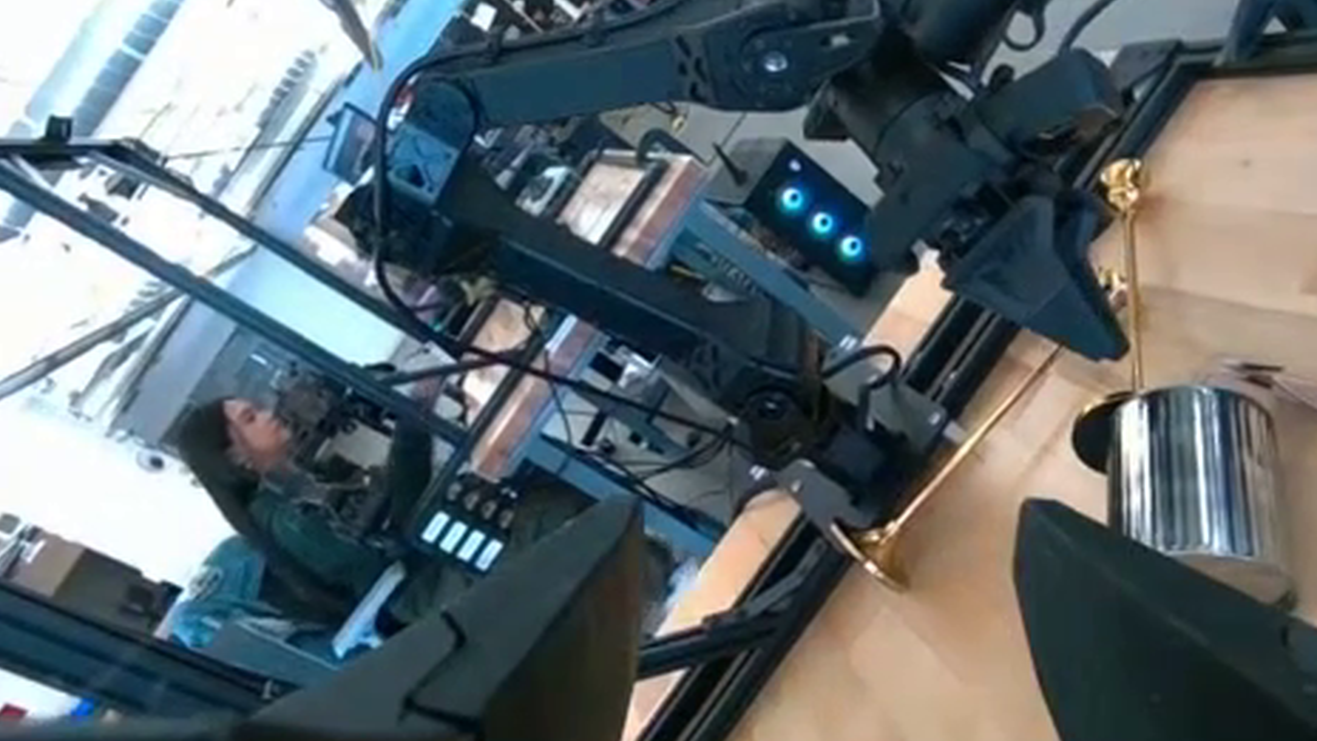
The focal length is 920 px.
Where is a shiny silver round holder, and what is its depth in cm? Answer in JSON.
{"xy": [1176, 441], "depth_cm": 41.1}
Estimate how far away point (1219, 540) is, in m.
0.377
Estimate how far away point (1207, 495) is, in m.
0.391
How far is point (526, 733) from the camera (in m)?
0.066
